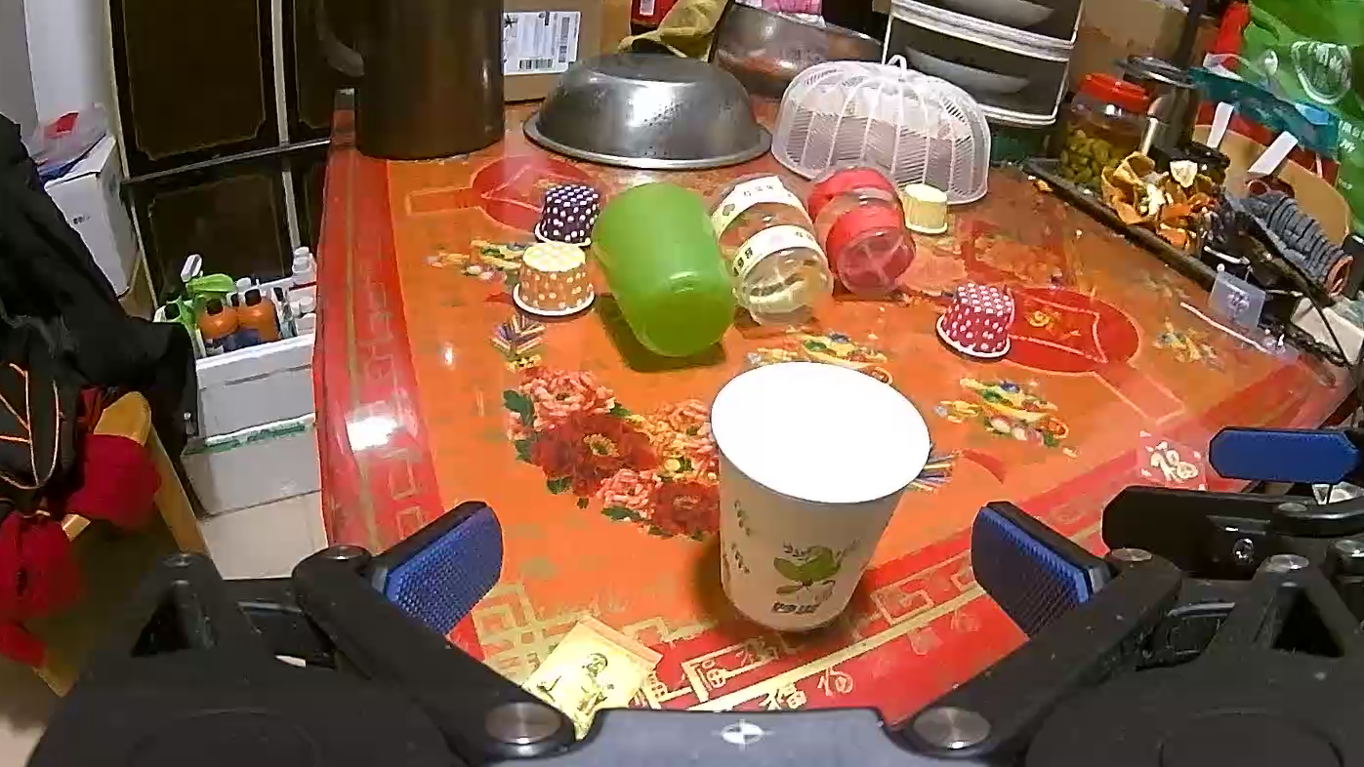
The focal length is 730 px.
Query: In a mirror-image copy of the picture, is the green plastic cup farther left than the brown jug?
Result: yes
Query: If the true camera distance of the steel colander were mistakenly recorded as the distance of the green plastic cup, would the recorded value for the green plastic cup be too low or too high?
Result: too high
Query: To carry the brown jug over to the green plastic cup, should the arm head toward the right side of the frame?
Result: yes
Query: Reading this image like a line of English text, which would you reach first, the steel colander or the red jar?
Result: the steel colander
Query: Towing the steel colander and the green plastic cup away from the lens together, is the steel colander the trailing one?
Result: no
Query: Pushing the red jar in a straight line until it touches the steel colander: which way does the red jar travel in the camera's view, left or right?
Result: left
